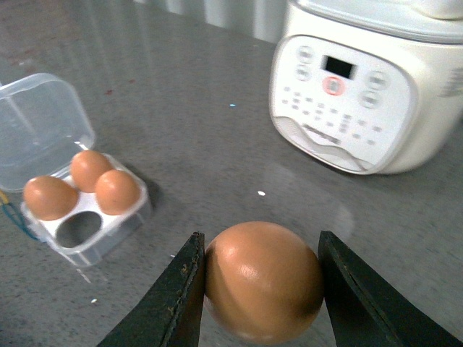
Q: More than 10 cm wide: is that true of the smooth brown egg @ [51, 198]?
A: Nope.
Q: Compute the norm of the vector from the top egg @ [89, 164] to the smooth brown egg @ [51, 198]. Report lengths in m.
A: 0.048
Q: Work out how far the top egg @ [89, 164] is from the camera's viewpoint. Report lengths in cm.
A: 29.5
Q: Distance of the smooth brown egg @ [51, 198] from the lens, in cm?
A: 27.2
